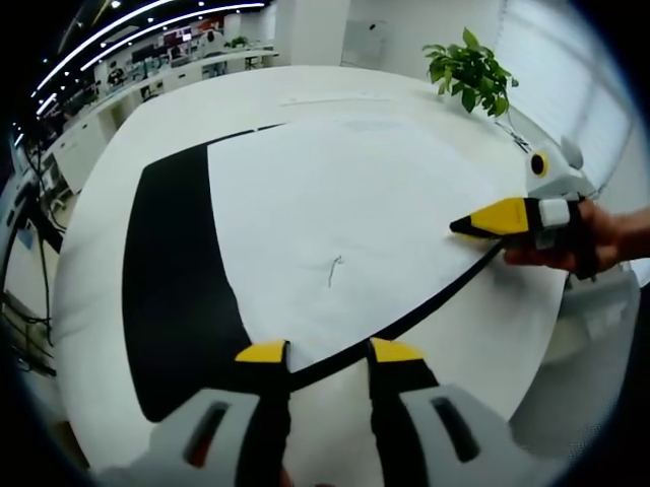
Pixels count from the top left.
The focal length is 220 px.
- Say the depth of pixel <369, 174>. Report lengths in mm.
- Approximately 224 mm.
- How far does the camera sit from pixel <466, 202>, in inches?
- That's 8.5 in.
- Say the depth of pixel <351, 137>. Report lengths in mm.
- Around 270 mm.
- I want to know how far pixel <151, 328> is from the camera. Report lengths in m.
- Somewhere near 0.112 m.
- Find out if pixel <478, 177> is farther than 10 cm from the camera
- Yes
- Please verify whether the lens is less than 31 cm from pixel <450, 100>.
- No
